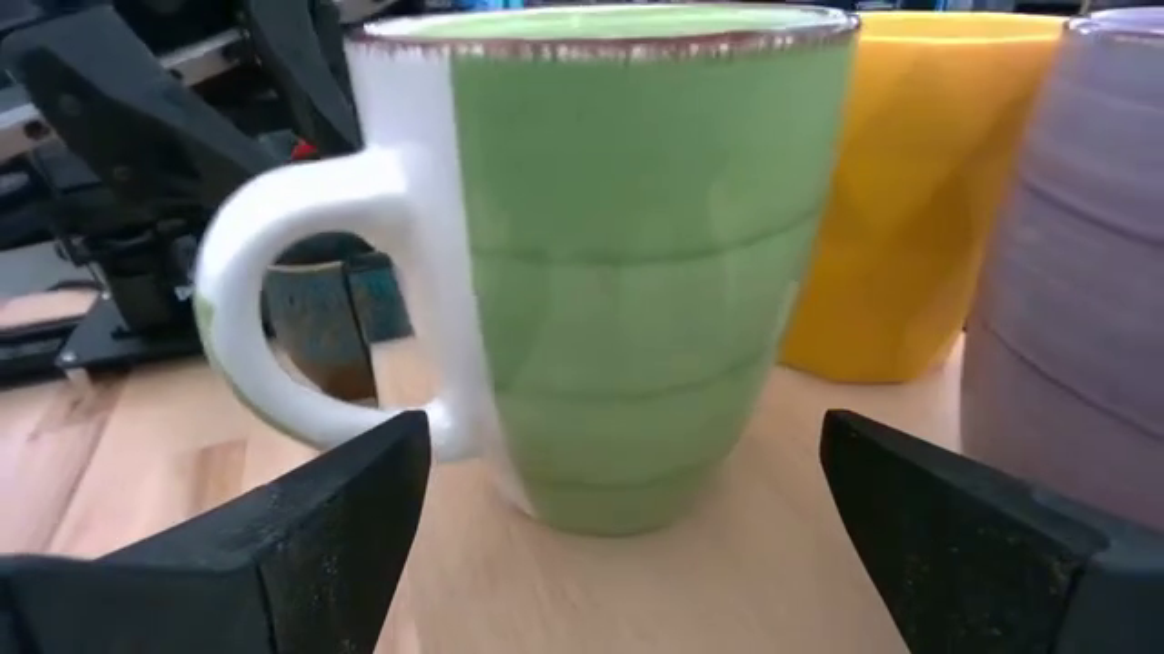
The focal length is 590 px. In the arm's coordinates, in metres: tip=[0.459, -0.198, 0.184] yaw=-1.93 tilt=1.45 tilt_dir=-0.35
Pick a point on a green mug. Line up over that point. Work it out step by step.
Green mug: pixel (584, 182)
Going straight down, the gripper lands at: (635, 431)
Offset right in the picture ≈ -0.009 m
Offset up in the picture ≈ -0.007 m, ignoring height (the point only appears above the landing spot because of the viewpoint)
Picture right, in the arm's axes = (cos(yaw), sin(yaw)) = (cos(-1.93), sin(-1.93)) = (-0.352, -0.936)
Picture up, in the arm's axes = (-sin(yaw), cos(yaw)) = (0.936, -0.352)
Move = offset right * picture right + offset up * picture up = -0.009 * (-0.352, -0.936) + (-0.007) * (0.936, -0.352) = (-0.003, 0.011) m
Goal = tip + move = (0.459, -0.198) + (-0.003, 0.011) = (0.456, -0.187) m
Distance to move = sqrt((-0.003)^2 + 0.011^2) = 0.011 m
Lined up to begin with (within 0.02 m)? 0.011 < 0.02, so yes
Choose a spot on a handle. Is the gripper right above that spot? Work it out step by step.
Handle: pixel (341, 193)
Going straight down, the gripper lands at: (635, 431)
Offset right in the picture ≈ -0.048 m
Offset up in the picture ≈ 0.005 m
Picture right, in the arm's axes = (cos(yaw), sin(yaw)) = (cos(-1.93), sin(-1.93)) = (-0.352, -0.936)
Picture up, in the arm's axes = (-sin(yaw), cos(yaw)) = (0.936, -0.352)
Move = offset right * picture right + offset up * picture up = -0.048 * (-0.352, -0.936) + 0.005 * (0.936, -0.352) = (0.022, 0.043) m
Goal = tip + move = (0.459, -0.198) + (0.022, 0.043) = (0.481, -0.155) m
Distance to move = sqrt(0.022^2 + 0.043^2) = 0.048 m
Lined up (within 0.02 m)? 0.048 >= 0.02, so no
